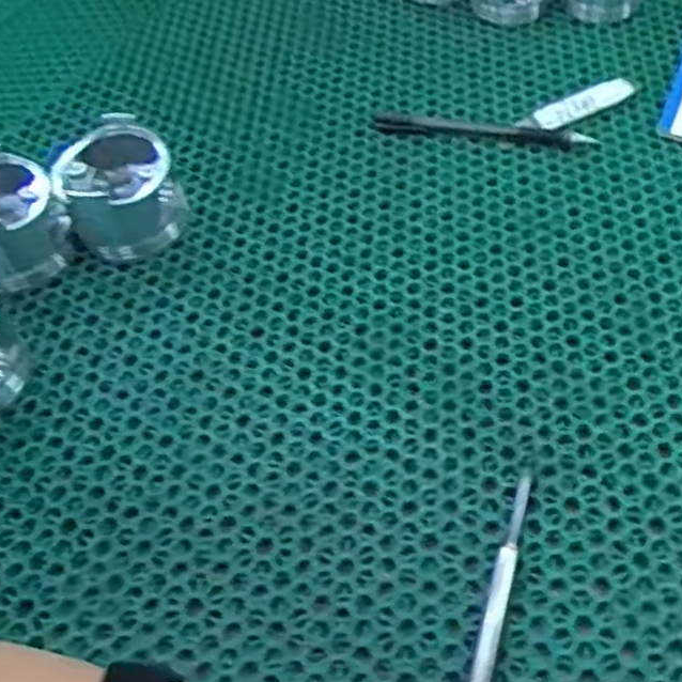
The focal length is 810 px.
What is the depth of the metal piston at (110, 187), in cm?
50.8
